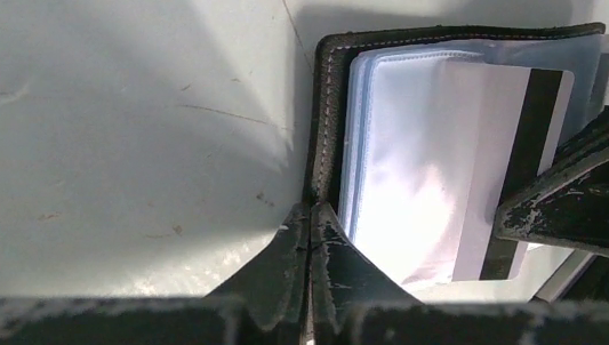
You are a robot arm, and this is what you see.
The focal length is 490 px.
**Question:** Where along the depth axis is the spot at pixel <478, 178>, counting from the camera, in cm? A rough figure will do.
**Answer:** The camera is 18 cm from the spot at pixel <478, 178>.

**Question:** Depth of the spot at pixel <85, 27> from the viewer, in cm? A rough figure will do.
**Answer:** It's about 10 cm away.

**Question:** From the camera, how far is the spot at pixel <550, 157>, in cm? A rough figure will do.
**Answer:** Roughly 18 cm from the viewpoint.

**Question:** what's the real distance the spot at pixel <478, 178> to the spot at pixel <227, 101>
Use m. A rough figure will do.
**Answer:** approx 0.10 m

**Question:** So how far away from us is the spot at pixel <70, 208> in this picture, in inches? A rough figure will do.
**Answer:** Roughly 4 in from the viewpoint.

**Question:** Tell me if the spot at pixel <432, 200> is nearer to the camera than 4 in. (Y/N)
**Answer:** N

